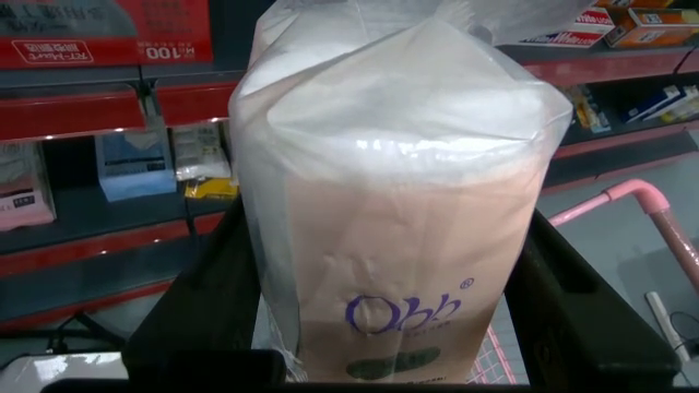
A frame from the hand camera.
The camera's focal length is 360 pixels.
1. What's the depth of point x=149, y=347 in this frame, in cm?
6.6 cm
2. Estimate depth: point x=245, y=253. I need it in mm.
90 mm
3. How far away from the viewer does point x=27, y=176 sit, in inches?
23.8 in
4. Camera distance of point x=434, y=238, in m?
0.076 m
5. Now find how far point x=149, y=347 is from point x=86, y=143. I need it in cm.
78.3 cm
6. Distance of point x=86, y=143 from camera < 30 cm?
No
